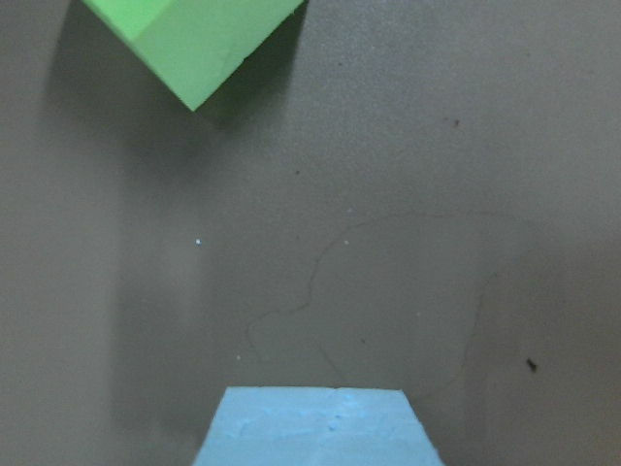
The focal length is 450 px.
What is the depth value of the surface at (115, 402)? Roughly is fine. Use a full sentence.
From where the picture was taken, the surface at (115, 402) is about 6 in away.
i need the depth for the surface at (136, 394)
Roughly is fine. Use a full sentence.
Seen from the camera, the surface at (136, 394) lies at a depth of 6 in.
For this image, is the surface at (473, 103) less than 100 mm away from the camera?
No
